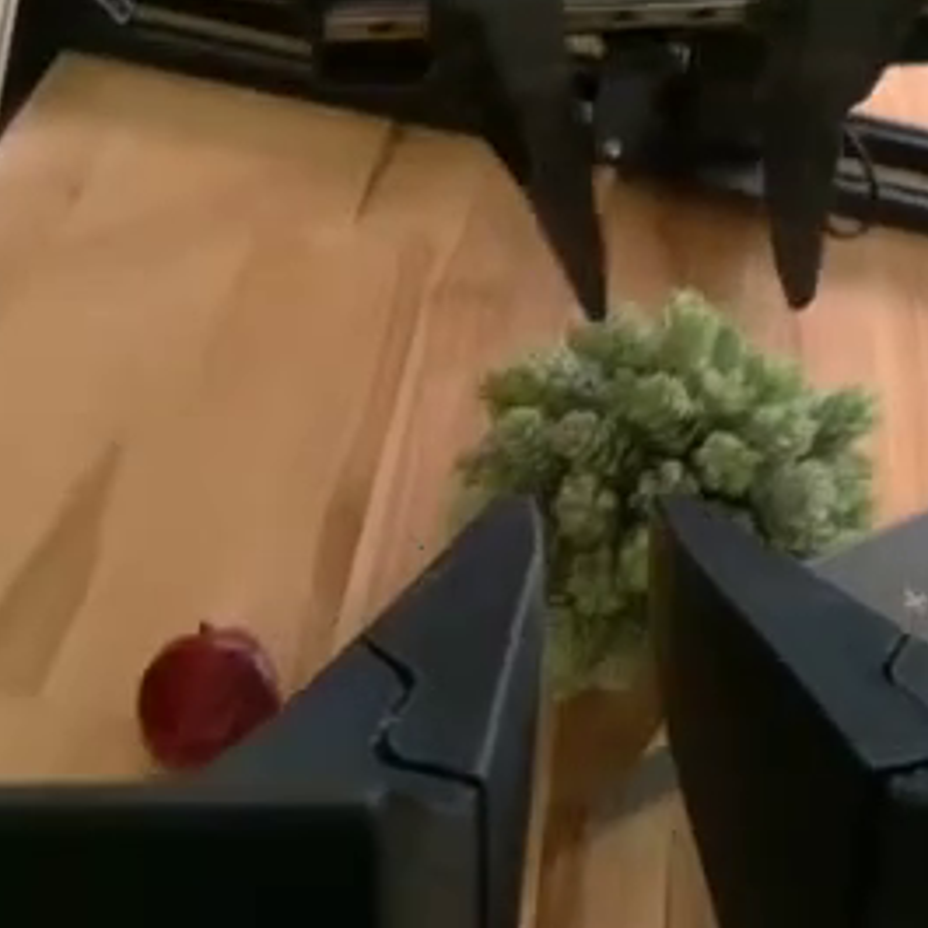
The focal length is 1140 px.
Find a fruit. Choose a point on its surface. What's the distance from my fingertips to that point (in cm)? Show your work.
Where the fingertips would meet: at (613, 534), depth ≈ 10.9 cm
Fruit: at (211, 695), depth ≈ 36.2 cm
Ahead = object depth − fingertip depth = 36.2 − 10.9 = 25.3 cm
Right of the fingertips ≈ -10.4 cm
Down from the fingertips ≈ 9.5 cm
Straight-line distance = √(ahead² + right² + down²) = √(25.3² + (-10.4)² + 9.5²) = 29.0 cm
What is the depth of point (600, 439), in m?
0.335
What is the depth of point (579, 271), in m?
0.259
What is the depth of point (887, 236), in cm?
61.9
